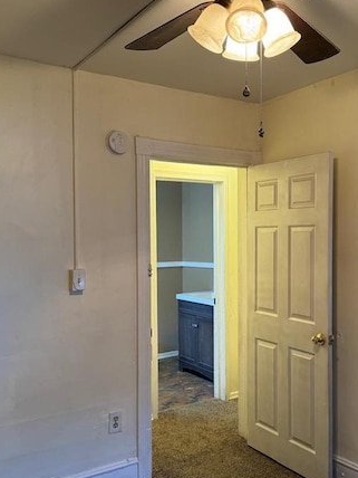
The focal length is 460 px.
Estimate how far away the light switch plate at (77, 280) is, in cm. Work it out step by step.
Edges: (77, 268), (77, 292)
Physical size ≈ 13.5 cm
Apparent size = 292 − 268 = 24 px
Distance = focal length × physical size ÷ apparent size = 460 × 13.5 ÷ 24 = 258.8 cm
